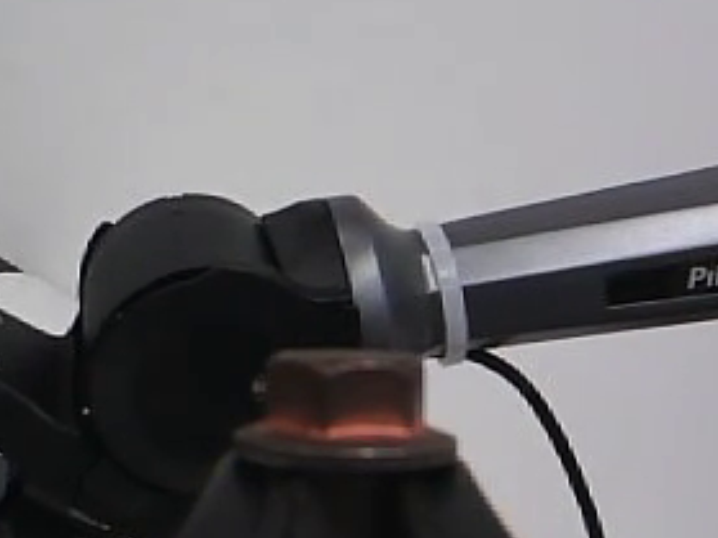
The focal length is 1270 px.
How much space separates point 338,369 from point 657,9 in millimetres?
636

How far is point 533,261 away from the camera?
34.8cm

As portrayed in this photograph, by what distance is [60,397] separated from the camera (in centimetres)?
32.0

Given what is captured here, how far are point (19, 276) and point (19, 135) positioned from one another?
99mm

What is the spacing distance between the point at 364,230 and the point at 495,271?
37 mm

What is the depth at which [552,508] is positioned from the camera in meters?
0.804

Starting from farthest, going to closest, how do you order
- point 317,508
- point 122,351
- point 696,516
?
point 696,516 → point 122,351 → point 317,508

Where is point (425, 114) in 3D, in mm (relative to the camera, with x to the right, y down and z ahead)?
(40, -94, 765)

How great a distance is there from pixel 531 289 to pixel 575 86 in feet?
1.329

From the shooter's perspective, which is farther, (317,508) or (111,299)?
(111,299)

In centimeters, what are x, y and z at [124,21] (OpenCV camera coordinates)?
(-15.3, -16.2, 81.9)

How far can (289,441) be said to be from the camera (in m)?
0.107

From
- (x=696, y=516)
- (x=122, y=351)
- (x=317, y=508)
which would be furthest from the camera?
(x=696, y=516)

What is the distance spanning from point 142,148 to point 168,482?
21.33 inches

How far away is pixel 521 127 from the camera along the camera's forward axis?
74.6 centimetres

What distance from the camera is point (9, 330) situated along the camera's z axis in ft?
1.076

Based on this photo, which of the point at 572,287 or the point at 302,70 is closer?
the point at 572,287

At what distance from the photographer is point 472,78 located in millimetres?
749

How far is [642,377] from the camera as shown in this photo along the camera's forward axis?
76.1 cm

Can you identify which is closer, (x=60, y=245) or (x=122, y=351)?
(x=122, y=351)

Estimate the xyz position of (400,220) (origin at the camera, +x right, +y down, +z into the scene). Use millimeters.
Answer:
(25, -30, 787)

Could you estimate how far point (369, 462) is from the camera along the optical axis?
0.341 ft
